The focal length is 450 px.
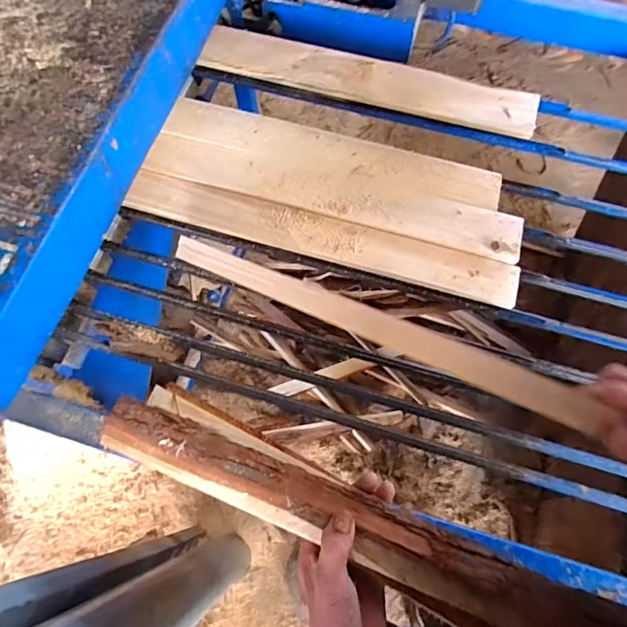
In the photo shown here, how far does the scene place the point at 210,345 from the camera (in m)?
0.53

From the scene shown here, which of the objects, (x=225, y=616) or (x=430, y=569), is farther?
(x=225, y=616)

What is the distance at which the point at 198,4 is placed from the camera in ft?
1.87

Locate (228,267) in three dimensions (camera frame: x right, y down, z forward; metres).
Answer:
(-0.093, -0.051, 0.495)

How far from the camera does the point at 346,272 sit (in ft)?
1.85

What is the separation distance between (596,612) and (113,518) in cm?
118.5

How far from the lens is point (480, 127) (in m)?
0.63

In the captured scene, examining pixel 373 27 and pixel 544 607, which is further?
pixel 373 27

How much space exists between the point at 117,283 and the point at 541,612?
1.777 feet

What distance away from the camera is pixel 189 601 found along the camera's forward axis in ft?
2.25

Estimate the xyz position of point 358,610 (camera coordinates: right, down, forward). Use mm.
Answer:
(38, 251, 381)

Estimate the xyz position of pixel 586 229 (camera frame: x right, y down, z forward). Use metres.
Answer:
(0.844, -0.260, 1.394)

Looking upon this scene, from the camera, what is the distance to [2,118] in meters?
0.47

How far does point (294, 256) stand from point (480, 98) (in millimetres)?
354

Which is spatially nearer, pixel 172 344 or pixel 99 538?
pixel 172 344

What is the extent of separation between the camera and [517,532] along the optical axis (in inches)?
47.20

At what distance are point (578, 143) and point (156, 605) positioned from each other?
6.287 feet

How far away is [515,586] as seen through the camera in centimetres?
35.6

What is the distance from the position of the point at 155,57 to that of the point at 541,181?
5.185 feet

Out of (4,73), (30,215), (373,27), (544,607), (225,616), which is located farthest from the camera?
(225,616)

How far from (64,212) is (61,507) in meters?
1.06

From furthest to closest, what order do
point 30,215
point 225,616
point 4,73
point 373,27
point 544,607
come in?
point 225,616 → point 373,27 → point 4,73 → point 30,215 → point 544,607

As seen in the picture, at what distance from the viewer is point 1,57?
498 mm
